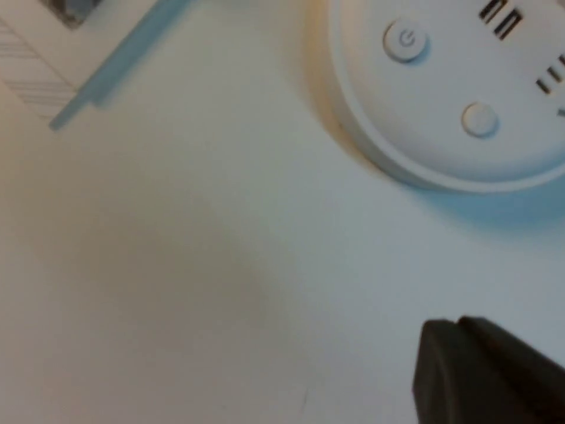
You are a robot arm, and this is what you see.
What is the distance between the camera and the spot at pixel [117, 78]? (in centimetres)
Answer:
23.2 centimetres
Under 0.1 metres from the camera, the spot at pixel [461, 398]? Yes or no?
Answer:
yes
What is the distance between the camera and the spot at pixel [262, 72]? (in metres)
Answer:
0.237 metres
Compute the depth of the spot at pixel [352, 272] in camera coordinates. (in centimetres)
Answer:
24.6 centimetres
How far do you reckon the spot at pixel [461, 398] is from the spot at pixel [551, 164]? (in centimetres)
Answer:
16.6 centimetres
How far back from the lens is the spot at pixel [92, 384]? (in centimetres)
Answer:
23.7 centimetres
